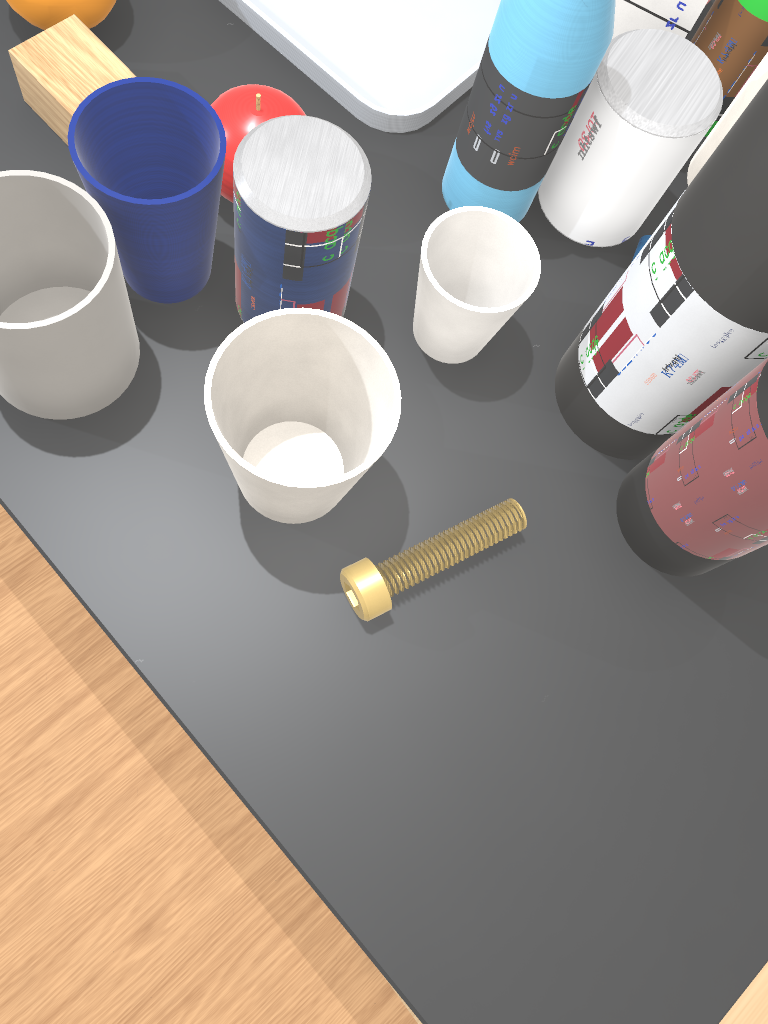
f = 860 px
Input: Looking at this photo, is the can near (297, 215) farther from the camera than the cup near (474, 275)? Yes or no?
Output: No.
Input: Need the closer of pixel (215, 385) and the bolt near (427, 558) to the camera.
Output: Pixel (215, 385).
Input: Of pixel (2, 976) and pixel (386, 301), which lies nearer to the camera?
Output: Pixel (386, 301).
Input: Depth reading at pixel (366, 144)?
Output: 56.7 cm.
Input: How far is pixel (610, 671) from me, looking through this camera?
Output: 48.4 cm.
